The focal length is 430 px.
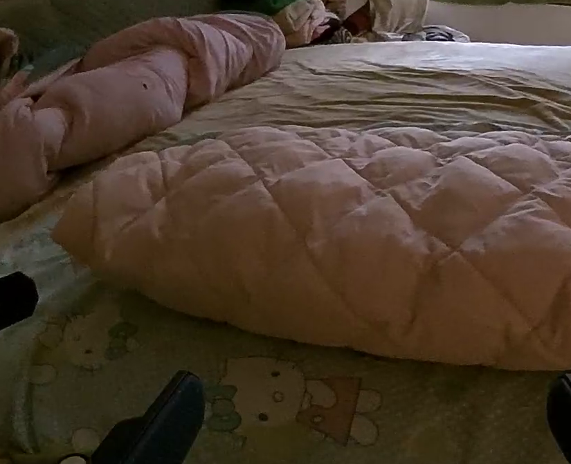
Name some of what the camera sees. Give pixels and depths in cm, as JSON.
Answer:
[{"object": "rolled pink duvet", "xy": [103, 117], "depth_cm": 86.4}, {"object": "yellow sheet", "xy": [484, 83], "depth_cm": 84.8}]

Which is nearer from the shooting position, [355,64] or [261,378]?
[261,378]

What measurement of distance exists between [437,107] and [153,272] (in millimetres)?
637

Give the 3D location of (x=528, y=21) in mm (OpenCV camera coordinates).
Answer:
(1486, -1425, 2182)

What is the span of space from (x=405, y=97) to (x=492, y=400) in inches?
29.32

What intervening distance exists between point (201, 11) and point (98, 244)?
6.413 ft

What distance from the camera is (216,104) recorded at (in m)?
1.139

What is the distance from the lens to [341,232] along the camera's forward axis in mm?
263

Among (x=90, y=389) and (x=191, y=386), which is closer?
(x=191, y=386)

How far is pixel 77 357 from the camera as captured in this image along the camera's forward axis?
1.095 feet

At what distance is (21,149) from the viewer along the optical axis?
2.402ft

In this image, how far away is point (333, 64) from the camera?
135.6 centimetres

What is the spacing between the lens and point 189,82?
109.0 cm

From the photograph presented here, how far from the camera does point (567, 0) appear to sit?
1.966 metres

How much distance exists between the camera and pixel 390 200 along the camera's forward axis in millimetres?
276

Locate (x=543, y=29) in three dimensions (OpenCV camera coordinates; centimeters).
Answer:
(158.6, -137.5, 215.8)

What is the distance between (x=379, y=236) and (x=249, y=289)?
3.66 inches

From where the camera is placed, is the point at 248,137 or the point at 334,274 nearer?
the point at 334,274
